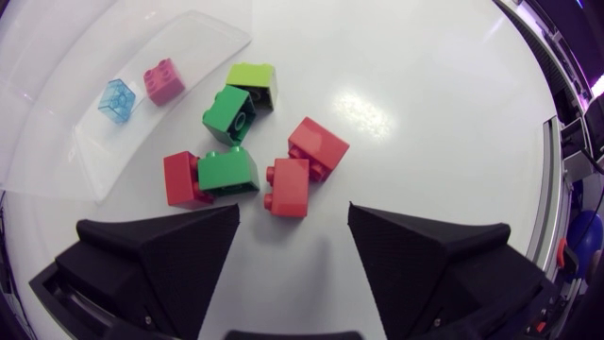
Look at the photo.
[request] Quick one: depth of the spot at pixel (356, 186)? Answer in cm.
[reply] about 14.5 cm
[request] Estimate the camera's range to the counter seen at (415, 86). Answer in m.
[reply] about 0.171 m
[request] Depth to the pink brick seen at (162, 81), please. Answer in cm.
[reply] about 15.0 cm
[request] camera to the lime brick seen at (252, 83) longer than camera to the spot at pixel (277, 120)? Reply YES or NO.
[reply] NO
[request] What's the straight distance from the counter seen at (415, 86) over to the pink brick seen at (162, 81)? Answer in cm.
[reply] about 22.8 cm
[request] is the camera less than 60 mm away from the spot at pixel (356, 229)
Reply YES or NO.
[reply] NO
